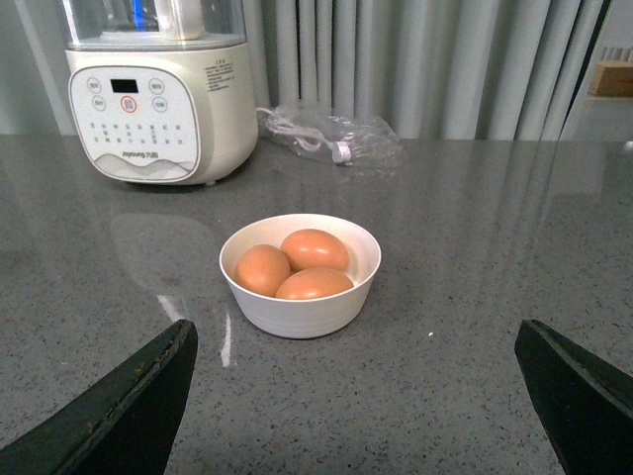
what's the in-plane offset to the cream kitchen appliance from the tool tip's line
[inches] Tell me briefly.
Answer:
About 6.9 inches left and 0.4 inches up.
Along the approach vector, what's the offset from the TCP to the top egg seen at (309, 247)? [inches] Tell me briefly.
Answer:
Roughly 7.5 inches ahead of the tips.
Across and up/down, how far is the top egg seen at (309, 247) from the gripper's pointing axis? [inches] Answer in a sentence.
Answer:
The alignment correction needed for the top egg seen at (309, 247) in the gripper's own frame is 0.6 inches left and 3.5 inches down.
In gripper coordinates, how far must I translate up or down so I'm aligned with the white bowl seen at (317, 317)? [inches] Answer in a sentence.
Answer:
The up/down move of the end effector in its own frame that lines it up with the white bowl seen at (317, 317) is 3.9 inches down.
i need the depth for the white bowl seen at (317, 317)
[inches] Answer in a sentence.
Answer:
It's about 10.1 inches away.
